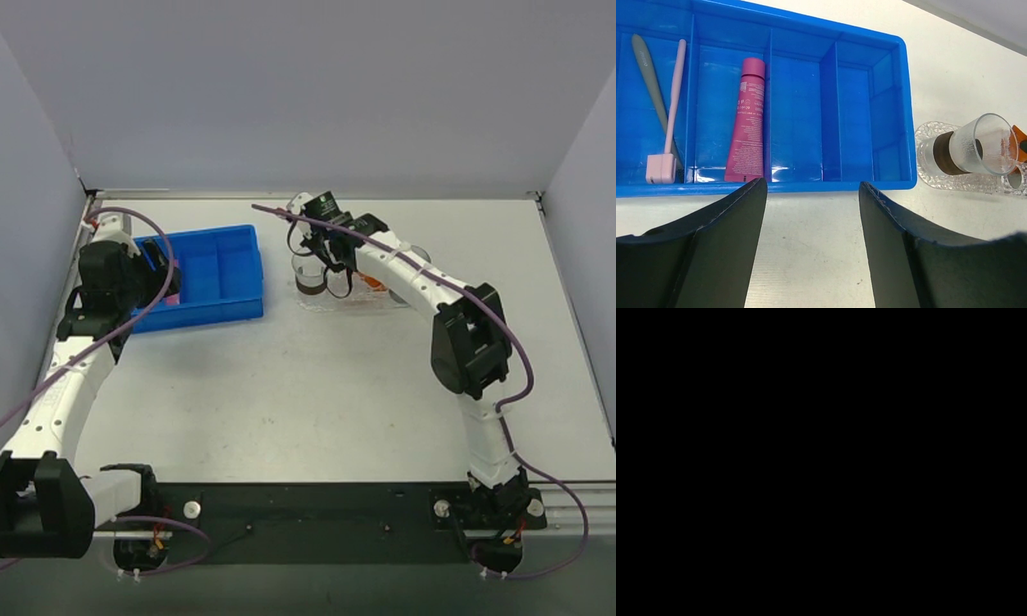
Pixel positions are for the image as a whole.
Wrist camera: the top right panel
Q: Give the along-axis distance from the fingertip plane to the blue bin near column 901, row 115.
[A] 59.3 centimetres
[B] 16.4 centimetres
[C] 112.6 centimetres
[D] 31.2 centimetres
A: B
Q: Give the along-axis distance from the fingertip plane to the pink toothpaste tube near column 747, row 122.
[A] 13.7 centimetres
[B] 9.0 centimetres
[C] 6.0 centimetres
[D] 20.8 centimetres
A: A
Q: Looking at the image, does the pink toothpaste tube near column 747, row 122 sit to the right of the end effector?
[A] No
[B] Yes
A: A
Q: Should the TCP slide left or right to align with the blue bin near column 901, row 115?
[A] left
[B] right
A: B
